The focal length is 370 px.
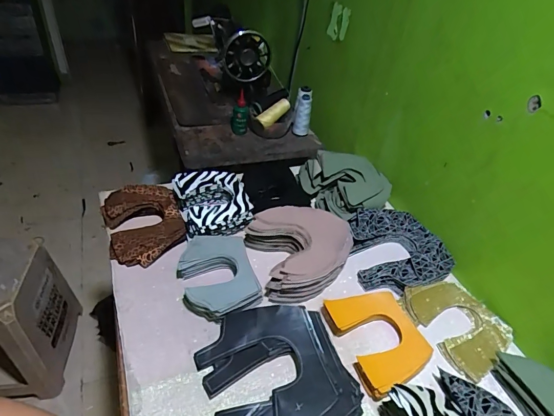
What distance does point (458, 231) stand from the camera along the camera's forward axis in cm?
70.5

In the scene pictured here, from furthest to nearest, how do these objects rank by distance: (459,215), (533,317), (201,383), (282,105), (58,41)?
(58,41) → (282,105) → (459,215) → (533,317) → (201,383)

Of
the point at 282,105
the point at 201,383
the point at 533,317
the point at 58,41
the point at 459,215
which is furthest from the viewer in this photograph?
the point at 58,41

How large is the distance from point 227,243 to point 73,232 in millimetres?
1226

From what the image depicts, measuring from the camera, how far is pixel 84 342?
1233 mm

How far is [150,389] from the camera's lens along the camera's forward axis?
1.663 feet

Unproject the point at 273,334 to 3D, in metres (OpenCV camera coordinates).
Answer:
(-0.005, 0.189, 0.558)

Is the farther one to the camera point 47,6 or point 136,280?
point 47,6

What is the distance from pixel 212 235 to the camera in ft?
2.258

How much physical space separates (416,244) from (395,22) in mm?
457

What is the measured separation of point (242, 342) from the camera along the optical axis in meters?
0.548

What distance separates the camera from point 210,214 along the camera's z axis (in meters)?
0.694

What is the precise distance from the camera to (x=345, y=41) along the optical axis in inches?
38.26

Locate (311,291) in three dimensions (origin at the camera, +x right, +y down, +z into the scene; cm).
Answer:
(5.8, 14.0, 62.8)

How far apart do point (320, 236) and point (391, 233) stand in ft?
0.568

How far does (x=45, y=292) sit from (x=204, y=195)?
676 mm

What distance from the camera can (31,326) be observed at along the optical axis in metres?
1.005

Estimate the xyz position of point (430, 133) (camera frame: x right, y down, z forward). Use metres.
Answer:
(0.293, -0.143, 0.713)

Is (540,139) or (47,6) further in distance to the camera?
(47,6)

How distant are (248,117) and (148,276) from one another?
20.55 inches

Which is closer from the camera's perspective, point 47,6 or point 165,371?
point 165,371

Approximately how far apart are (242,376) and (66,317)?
946mm

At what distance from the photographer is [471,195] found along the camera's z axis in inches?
26.08
